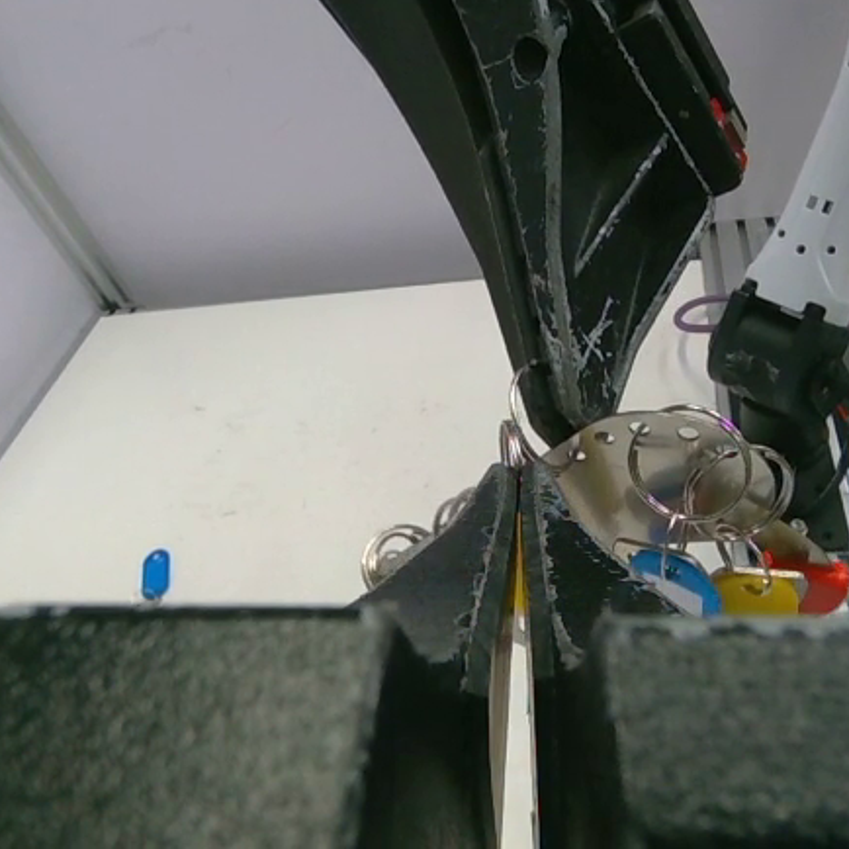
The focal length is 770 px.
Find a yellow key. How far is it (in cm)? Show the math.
Pixel: (738, 585)
Edges: (718, 592), (797, 592)
Apparent span = 797 - 718 = 79 px
Physical span ≈ 1.6 cm
Depth = focal length × physical span / apparent span = 770 × 1.6 / 79 = 15.6 cm
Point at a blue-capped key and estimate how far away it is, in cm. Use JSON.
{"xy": [155, 576], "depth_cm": 61.8}
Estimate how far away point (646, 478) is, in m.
0.149
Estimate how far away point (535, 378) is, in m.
0.161
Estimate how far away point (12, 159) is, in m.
0.816
